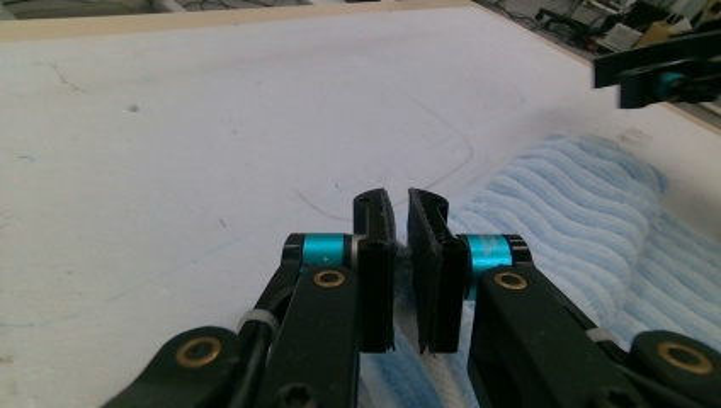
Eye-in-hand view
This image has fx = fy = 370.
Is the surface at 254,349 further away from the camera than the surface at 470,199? No.
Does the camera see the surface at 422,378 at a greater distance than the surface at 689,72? No.
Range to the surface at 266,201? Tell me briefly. 0.189 metres or so.
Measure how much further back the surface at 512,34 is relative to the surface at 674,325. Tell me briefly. Roughly 0.311 metres.
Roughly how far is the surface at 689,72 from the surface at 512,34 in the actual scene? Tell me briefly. Approximately 0.304 metres.
